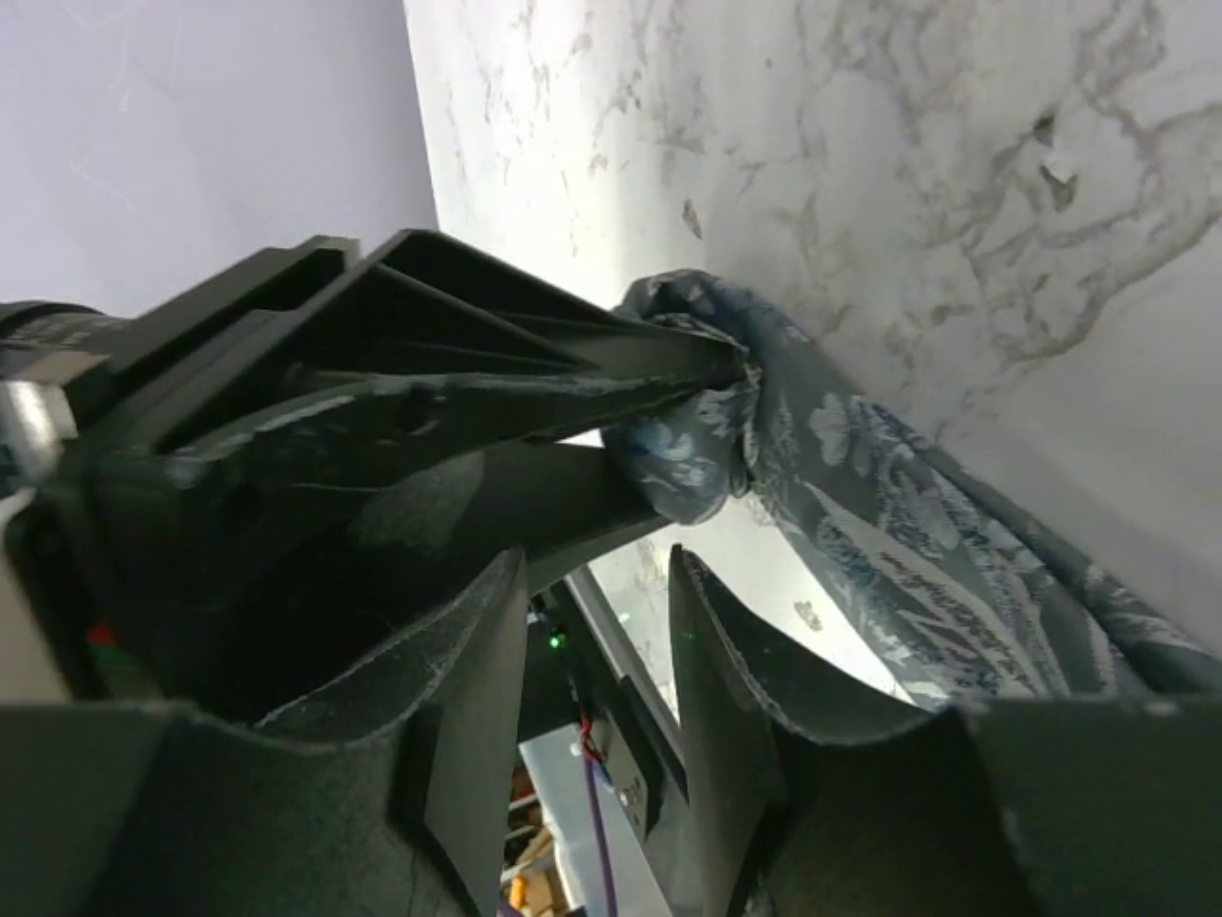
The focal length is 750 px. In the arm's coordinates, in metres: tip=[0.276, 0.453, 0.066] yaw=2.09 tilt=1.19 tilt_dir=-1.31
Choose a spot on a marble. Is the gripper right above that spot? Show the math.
Marble: pixel (969, 186)
Spot straight below the gripper: (597, 564)
Offset right in the picture ≈ 0.018 m
Offset up in the picture ≈ 0.072 m
Picture right, in the arm's axes = (cos(yaw), sin(yaw)) = (cos(2.09), sin(2.09)) = (-0.496, 0.868)
Picture up, in the arm's axes = (-sin(yaw), cos(yaw)) = (-0.868, -0.496)
Move = offset right × picture right + offset up × picture up = 0.018 × (-0.496, 0.868) + 0.072 × (-0.868, -0.496) = (-0.071, -0.020) m
Goal = tip + move = (0.276, 0.453) + (-0.071, -0.020) = (0.205, 0.433) m
Distance to move = √((-0.071)² + (-0.020)²) = 0.074 m
Lined up (within 0.02 m)? 0.074 ≥ 0.02, so no
